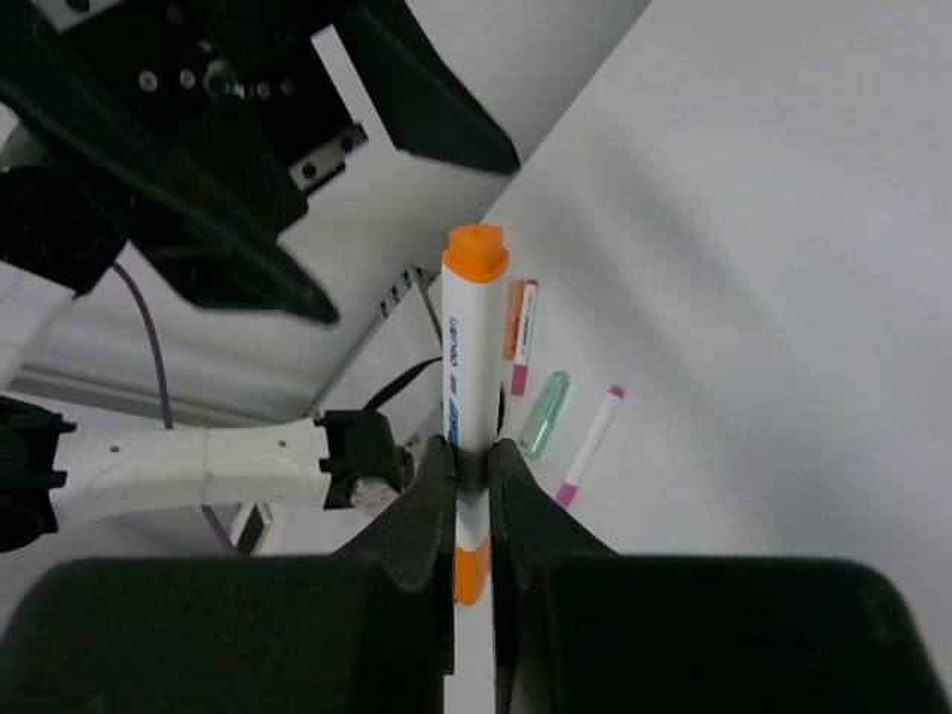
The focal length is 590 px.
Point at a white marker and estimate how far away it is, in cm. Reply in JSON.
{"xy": [478, 256], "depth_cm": 10.9}
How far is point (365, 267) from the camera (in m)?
0.816
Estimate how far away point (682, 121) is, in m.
0.525
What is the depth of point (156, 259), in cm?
19.8
